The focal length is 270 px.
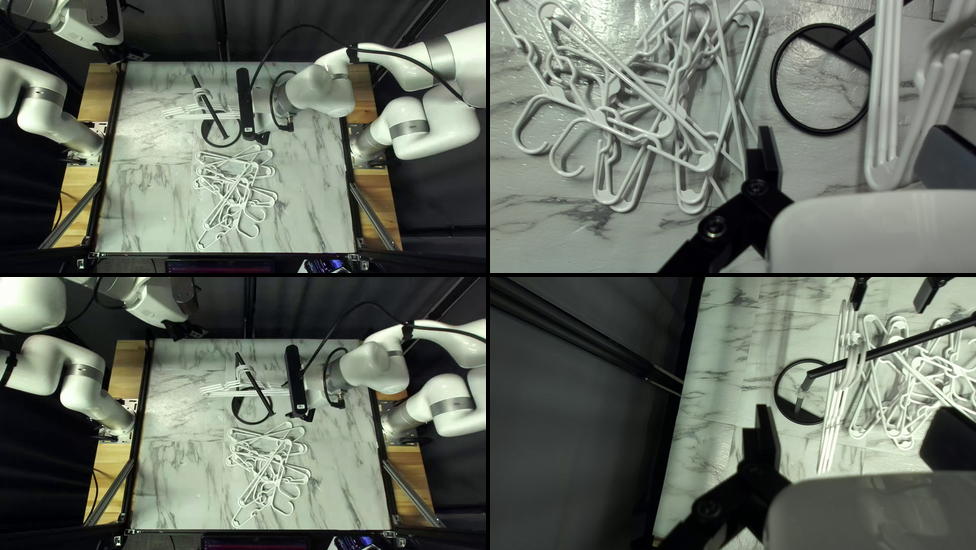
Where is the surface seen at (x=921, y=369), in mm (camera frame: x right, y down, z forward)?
(420, -115, 624)

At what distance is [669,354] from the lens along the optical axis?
85.1 cm

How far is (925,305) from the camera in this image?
0.410 m

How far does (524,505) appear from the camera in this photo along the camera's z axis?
18.31 inches

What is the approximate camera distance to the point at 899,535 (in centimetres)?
6.7

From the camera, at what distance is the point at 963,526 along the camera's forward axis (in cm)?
6.9

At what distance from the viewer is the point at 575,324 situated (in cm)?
48.8

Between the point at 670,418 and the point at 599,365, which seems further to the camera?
the point at 670,418

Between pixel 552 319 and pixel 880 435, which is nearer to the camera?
pixel 552 319

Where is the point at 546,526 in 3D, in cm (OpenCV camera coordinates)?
(-34.6, 19.6, 51.3)

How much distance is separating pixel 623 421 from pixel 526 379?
0.877 feet

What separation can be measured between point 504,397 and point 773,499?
0.485 m

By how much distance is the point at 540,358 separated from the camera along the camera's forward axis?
1.504ft

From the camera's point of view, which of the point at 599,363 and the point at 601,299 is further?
the point at 599,363

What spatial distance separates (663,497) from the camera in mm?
707

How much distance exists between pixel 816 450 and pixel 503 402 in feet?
1.948

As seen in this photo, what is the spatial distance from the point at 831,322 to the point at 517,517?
748 millimetres

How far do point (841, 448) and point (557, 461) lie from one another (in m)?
0.588

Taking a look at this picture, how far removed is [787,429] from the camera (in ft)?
2.195

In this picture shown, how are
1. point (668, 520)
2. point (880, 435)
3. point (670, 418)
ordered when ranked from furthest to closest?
point (670, 418) → point (668, 520) → point (880, 435)

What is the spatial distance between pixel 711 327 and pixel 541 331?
0.393 m

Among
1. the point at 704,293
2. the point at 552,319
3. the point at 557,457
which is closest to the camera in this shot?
the point at 552,319

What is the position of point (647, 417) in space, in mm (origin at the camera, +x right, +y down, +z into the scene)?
(-249, -7, 802)
